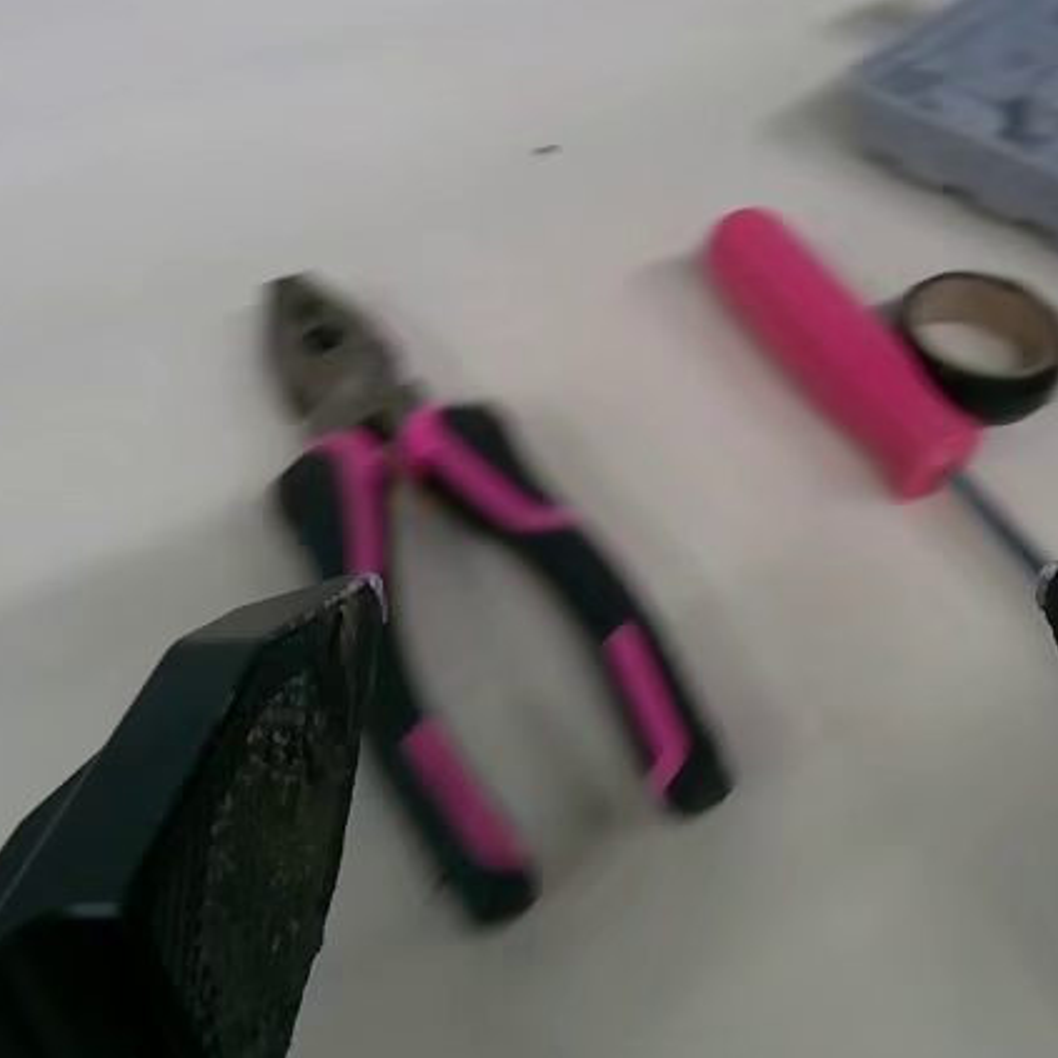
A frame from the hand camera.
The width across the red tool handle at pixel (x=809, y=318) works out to 2 centimetres.
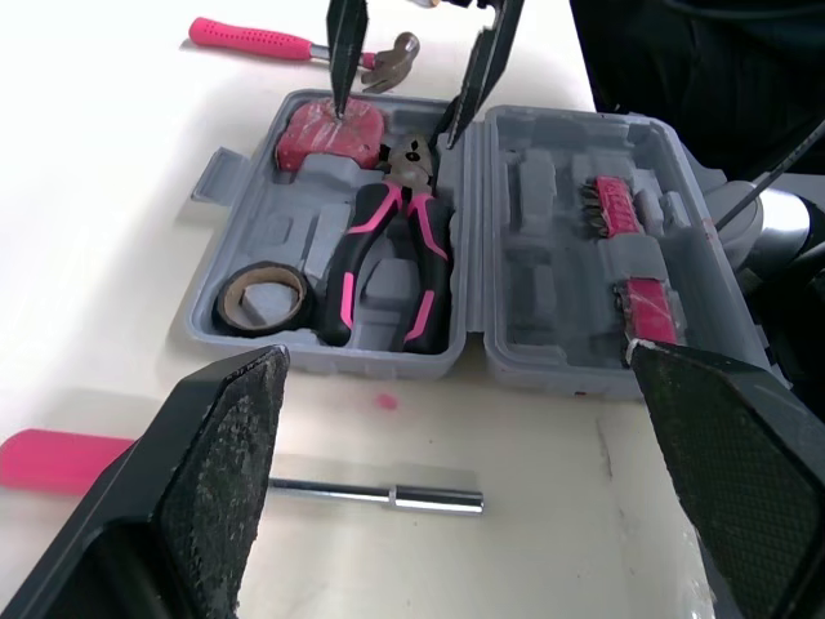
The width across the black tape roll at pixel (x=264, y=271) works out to 4 centimetres.
